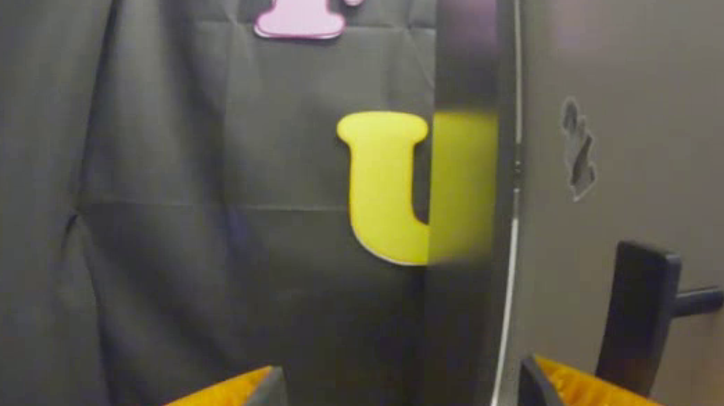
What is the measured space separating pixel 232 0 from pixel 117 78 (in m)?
0.30

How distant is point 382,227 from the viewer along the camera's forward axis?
0.82 m

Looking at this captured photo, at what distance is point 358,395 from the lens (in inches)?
34.12

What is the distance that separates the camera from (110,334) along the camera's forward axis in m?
0.77

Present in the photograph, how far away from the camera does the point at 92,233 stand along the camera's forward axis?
756 millimetres

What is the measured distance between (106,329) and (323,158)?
60.3 cm

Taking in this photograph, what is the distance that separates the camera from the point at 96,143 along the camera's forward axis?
762mm

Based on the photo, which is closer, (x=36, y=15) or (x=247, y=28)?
(x=36, y=15)

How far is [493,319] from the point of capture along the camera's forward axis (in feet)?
1.14

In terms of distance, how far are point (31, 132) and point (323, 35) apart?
594 mm

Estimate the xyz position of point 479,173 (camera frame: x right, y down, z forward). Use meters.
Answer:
(0.105, -0.029, 0.385)

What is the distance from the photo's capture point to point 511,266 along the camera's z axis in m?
0.35

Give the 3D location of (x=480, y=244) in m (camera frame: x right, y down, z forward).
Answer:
(0.104, 0.043, 0.380)

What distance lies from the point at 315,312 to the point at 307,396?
232mm

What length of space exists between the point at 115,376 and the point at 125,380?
0.075ft

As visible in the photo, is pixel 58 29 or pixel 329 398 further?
pixel 329 398

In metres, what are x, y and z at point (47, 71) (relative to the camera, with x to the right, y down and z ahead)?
(-0.578, -0.244, 0.620)

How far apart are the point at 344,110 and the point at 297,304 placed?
0.43 metres

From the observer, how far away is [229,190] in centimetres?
81.9

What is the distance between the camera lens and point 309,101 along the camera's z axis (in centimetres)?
81.6

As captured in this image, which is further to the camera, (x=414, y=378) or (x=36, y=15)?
(x=414, y=378)
